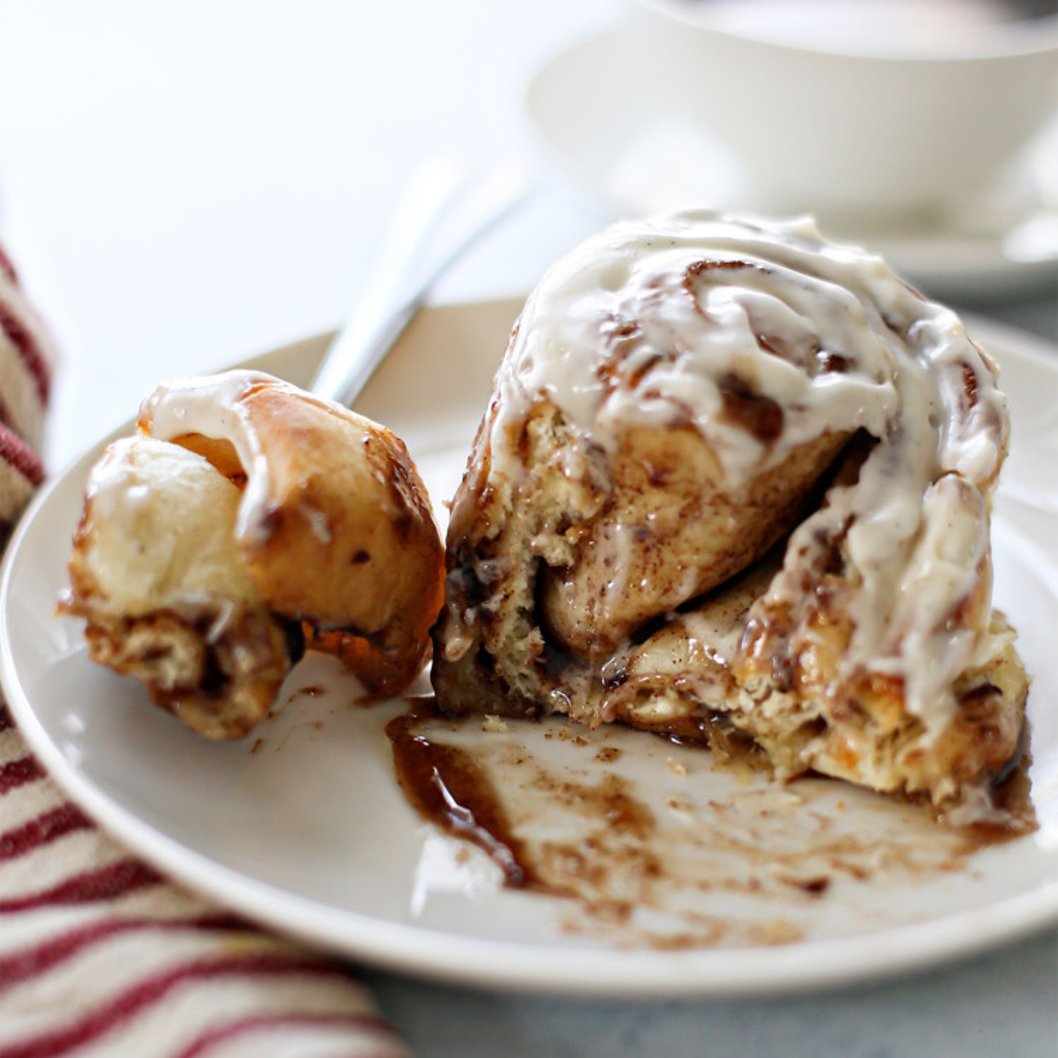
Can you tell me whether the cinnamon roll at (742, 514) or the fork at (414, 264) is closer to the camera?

the cinnamon roll

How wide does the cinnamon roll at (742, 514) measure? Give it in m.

approximately 0.090 m

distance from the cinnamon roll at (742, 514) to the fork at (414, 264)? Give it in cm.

approximately 13.8 cm

